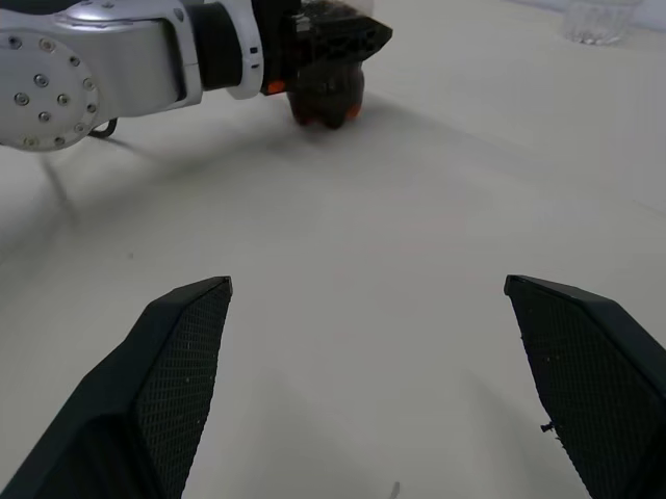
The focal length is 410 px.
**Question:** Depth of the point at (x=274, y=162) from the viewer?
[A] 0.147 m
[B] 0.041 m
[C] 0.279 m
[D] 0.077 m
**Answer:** C

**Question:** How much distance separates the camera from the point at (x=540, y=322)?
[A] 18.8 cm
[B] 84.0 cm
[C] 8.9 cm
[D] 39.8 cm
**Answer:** C

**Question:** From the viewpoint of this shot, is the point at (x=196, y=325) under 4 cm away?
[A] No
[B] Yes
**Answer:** A

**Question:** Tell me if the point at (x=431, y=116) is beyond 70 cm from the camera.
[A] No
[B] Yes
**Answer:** A

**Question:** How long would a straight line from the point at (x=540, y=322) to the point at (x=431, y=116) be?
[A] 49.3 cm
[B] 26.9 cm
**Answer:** B

